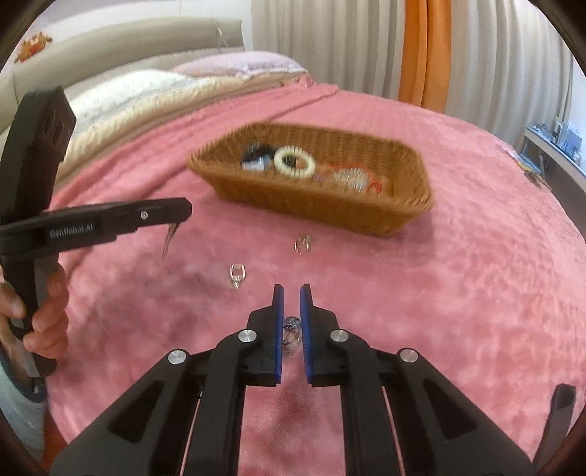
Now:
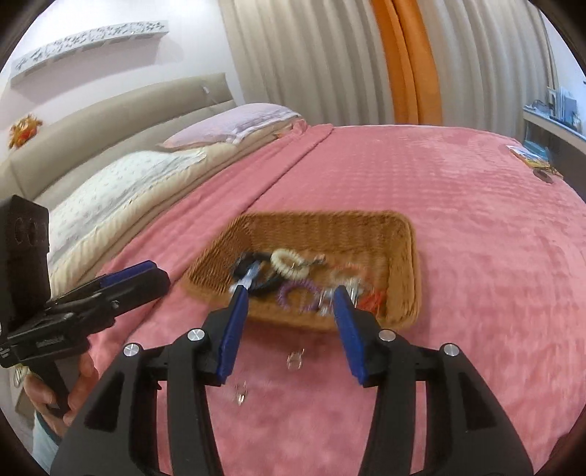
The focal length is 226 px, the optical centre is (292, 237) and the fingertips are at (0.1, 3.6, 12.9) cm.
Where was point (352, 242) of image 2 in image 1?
[358, 159]
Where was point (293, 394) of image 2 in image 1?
[301, 278]
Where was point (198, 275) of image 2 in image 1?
[203, 159]
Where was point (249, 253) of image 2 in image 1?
[261, 147]
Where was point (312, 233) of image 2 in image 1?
[322, 146]
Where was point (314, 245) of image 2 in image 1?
[321, 157]
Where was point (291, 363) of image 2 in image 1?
[298, 247]
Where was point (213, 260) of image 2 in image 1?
[220, 151]
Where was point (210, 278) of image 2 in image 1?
[215, 162]
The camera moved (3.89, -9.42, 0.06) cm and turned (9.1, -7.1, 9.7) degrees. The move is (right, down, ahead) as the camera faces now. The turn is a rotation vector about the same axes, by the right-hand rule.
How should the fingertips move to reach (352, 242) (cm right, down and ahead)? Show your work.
In image 1: (358, 159)
Lens distortion: too large to triangulate
Estimated depth ~ 32.7 cm
Right of the camera = (x - centre x) * depth / focal length = (352 - 292) * 32.7 / 226 = 8.7 cm
Down from the camera = (y - centre y) * depth / focal length = (242 - 237) * 32.7 / 226 = 0.7 cm
From the fingertips = (right, down, depth) - fingertips = (8.7, 0.7, 32.7) - (0.1, 3.6, 12.9) = (8.6, -2.9, 19.8) cm
Between the fingers? no
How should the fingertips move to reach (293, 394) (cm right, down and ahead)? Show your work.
In image 1: (301, 278)
Lens distortion: too large to triangulate
Estimated depth ~ 18.6 cm
Right of the camera ~ 0.1 cm
Down from the camera ~ 15.6 cm
From the fingertips = (right, down, depth) - fingertips = (0.1, 15.6, 18.6) - (0.1, 3.6, 12.9) = (0.0, 12.0, 5.7) cm
Between the fingers? no
